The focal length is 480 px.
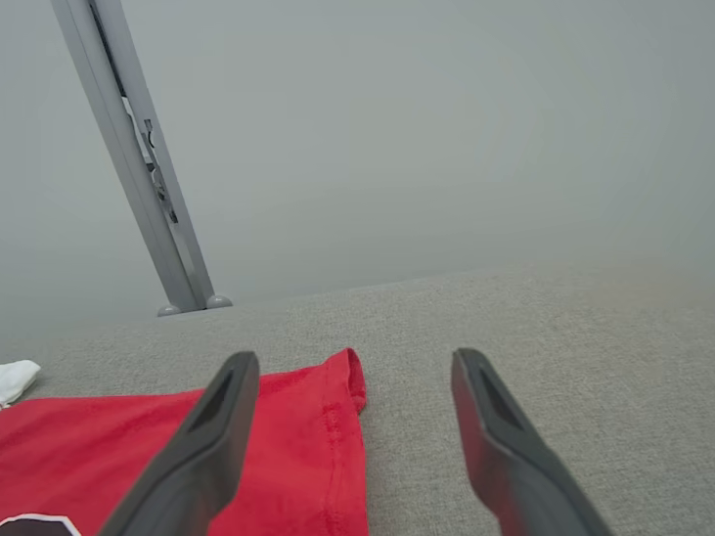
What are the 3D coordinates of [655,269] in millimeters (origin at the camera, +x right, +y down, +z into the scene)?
(258, 2, 425)

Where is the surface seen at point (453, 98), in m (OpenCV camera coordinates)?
(0.119, -0.211, 0.638)

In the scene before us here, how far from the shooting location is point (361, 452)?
217 millimetres

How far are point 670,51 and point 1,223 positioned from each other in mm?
904

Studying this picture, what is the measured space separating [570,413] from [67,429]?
28.3cm

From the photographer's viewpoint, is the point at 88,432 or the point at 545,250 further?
the point at 545,250

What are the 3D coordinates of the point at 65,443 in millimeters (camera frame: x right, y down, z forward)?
(-160, 95, 250)

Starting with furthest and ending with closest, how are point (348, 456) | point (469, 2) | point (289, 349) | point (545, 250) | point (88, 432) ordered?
point (545, 250), point (469, 2), point (289, 349), point (88, 432), point (348, 456)

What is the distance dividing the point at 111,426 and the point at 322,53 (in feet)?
1.652

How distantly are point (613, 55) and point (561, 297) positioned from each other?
1.287 ft

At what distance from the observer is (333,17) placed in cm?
59.8

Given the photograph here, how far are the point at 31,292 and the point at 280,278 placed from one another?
378 mm

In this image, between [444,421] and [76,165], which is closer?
[444,421]

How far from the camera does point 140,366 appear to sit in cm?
36.0

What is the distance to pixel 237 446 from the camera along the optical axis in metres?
0.082

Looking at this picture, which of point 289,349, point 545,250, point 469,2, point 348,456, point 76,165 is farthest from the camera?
point 545,250

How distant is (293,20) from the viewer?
59.8cm

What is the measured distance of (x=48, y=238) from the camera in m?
0.689

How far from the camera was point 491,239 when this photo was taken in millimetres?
721

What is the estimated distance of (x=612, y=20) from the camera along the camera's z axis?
601mm

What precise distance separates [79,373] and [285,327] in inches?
6.32

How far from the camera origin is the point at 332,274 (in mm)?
743

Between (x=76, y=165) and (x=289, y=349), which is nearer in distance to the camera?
(x=289, y=349)
